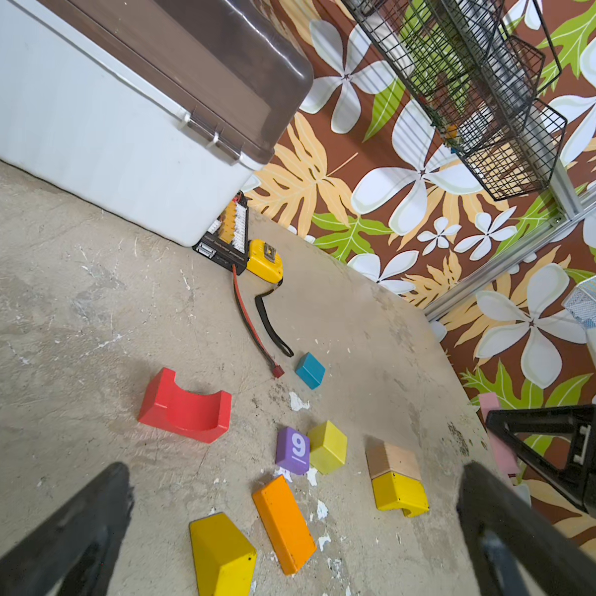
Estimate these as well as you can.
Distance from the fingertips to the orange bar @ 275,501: 20 cm.
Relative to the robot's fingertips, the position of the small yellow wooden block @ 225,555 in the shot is lower.
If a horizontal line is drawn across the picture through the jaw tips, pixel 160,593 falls below it.
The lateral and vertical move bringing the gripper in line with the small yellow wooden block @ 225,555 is 4 cm to the left and 14 cm down.
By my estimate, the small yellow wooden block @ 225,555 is 21 cm from the camera.
